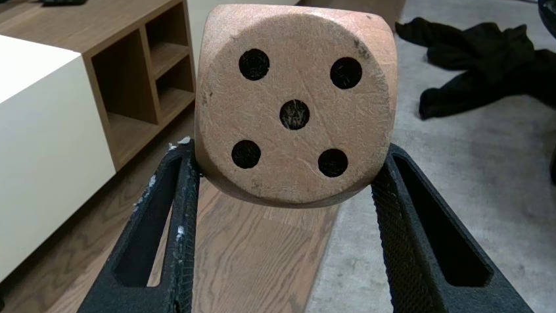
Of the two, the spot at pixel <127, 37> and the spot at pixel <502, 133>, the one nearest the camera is the spot at pixel <127, 37>.
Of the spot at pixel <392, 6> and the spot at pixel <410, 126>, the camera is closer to the spot at pixel <410, 126>.
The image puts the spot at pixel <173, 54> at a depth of 1.10 m.
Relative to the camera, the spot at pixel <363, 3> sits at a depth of 2.10 m.
